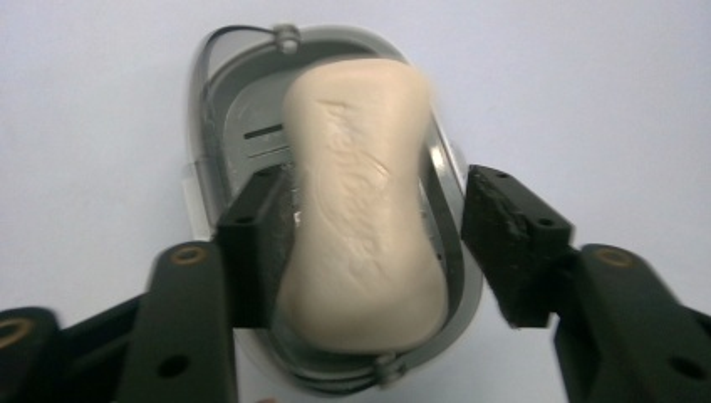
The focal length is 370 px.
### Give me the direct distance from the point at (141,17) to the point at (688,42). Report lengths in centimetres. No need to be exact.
Roughly 29 centimetres

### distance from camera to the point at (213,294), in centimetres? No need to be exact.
Roughly 6 centimetres

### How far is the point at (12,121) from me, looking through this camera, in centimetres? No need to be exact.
Roughly 16 centimetres

